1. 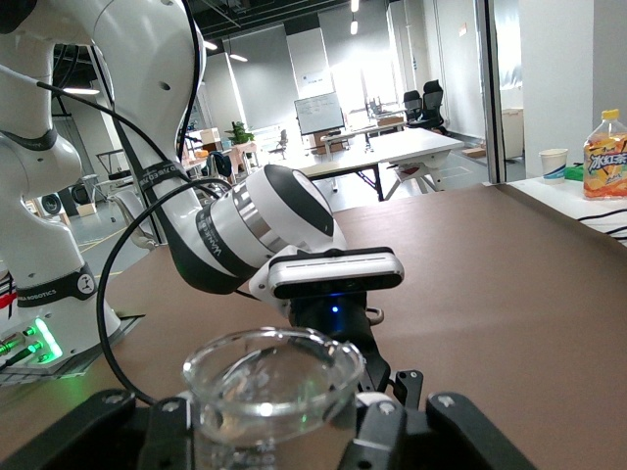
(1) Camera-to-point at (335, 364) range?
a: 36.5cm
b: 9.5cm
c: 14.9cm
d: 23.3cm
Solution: c
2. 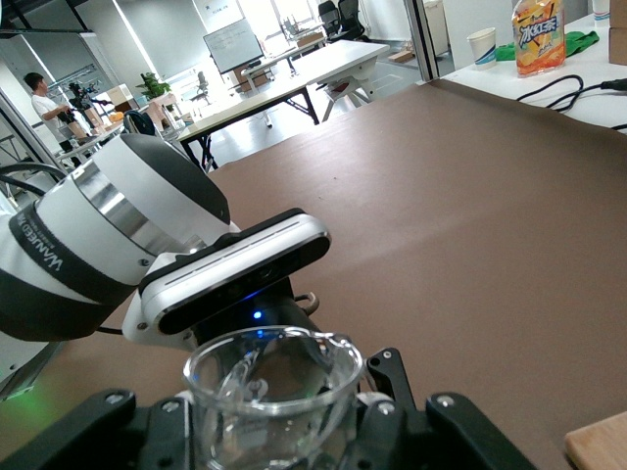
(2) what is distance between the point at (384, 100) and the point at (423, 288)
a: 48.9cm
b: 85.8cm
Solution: b
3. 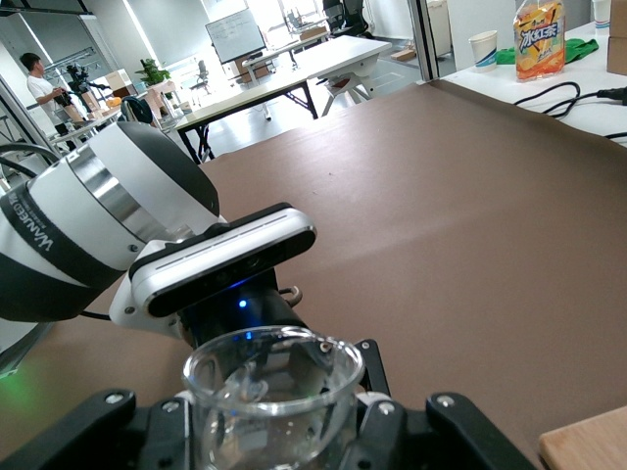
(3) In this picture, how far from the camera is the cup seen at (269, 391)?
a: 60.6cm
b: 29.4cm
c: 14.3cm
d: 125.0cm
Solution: c
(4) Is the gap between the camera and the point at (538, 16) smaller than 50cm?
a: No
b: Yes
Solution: a
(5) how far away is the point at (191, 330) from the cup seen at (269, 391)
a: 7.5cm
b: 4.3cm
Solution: a
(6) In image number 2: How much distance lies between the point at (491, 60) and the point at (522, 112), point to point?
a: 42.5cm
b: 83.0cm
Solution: a
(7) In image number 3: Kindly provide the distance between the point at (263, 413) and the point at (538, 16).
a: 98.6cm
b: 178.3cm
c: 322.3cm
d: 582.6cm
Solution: a
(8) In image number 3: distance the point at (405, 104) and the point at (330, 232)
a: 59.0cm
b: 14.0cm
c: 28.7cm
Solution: a
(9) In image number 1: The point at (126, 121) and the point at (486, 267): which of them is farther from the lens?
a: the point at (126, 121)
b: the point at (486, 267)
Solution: b
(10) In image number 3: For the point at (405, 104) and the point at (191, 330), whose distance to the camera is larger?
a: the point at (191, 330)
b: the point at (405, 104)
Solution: b
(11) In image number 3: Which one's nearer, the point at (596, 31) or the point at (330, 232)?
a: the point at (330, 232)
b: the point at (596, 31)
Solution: a
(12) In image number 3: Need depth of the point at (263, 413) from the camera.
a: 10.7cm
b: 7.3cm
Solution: a
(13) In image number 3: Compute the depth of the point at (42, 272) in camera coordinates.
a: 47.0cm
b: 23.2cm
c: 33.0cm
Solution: b
